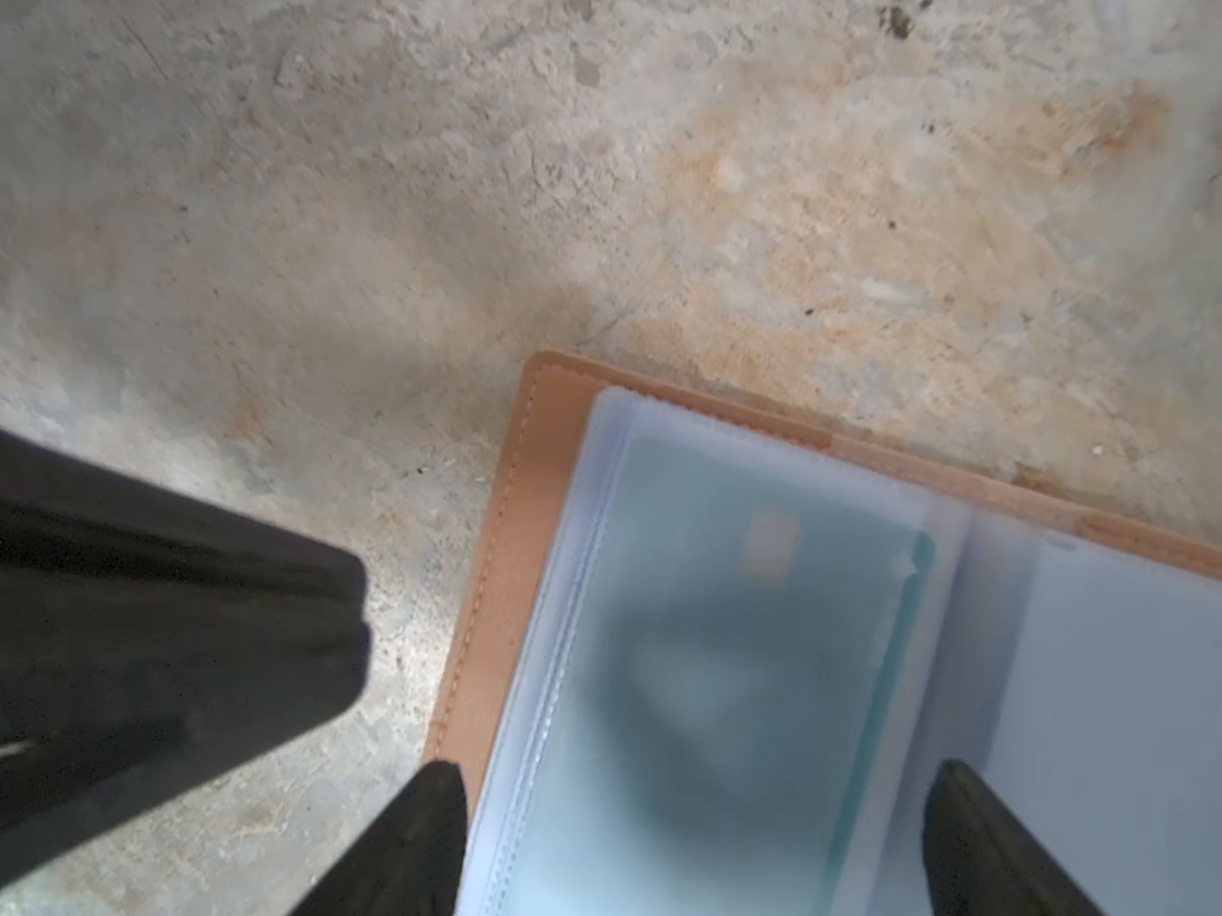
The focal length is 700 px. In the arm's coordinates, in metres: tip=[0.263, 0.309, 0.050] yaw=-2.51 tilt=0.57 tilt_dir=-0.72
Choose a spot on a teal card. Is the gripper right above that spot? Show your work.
Teal card: at (757, 660)
Going straight down, the gripper lands at: (695, 730)
Error right in the image ≈ 0.010 m
Error up in the image ≈ 0.011 m
Image right, in the arm's axes = (cos(yaw), sin(yaw)) = (cos(-2.51), sin(-2.51)) = (-0.807, -0.590)
Image up, in the arm's axes = (-sin(yaw), cos(yaw)) = (0.590, -0.807)
Move = error right × image right + error up × image up = 0.010 × (-0.807, -0.590) + 0.011 × (0.590, -0.807) = (-0.002, -0.015) m
Goal = tip + move = (0.263, 0.309) + (-0.002, -0.015) = (0.261, 0.294) m
Distance to move = √((-0.002)² + (-0.015)²) = 0.015 m
Lined up (within 0.02 m)? 0.015 < 0.02, so yes
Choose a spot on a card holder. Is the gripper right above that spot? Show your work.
Card holder: at (524, 486)
Going straight down, the gripper lands at: (695, 730)
Error right in the image ≈ -0.032 m
Error up in the image ≈ 0.039 m
Image right, in the arm's axes = (cos(yaw), sin(yaw)) = (cos(-2.51), sin(-2.51)) = (-0.807, -0.590)
Image up, in the arm's axes = (-sin(yaw), cos(yaw)) = (0.590, -0.807)
Move = error right × image right + error up × image up = -0.032 × (-0.807, -0.590) + 0.039 × (0.590, -0.807) = (0.049, -0.013) m
Goal = tip + move = (0.263, 0.309) + (0.049, -0.013) = (0.312, 0.296) m
Distance to move = √(0.049² + (-0.013)²) = 0.051 m
Lined up (within 0.02 m)? 0.051 ≥ 0.02, so no
